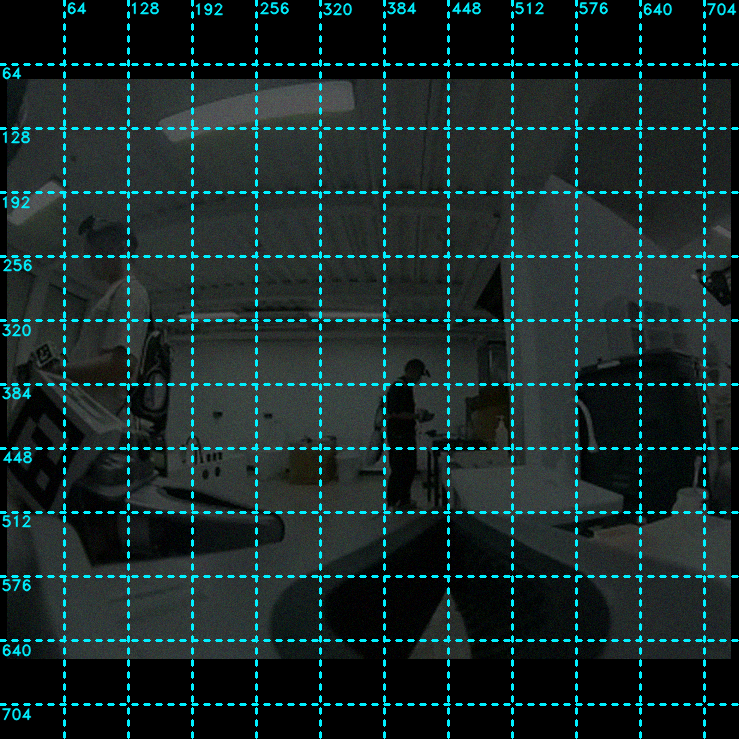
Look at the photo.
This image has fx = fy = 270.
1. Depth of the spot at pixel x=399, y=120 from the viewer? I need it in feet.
It's roughly 5 ft from the lens.
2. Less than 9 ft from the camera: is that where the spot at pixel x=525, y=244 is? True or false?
True.
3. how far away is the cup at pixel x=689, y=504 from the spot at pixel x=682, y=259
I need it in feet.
25 ft or so.
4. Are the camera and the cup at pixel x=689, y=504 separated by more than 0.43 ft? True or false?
True.
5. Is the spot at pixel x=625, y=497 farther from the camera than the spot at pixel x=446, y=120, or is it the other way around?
It would be the spot at pixel x=446, y=120.
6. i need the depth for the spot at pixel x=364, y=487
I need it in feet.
Maybe 13 ft.
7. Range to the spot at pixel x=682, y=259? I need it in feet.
Roughly 11 ft from the viewpoint.
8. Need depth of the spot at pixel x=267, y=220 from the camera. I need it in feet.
It's about 8 ft away.
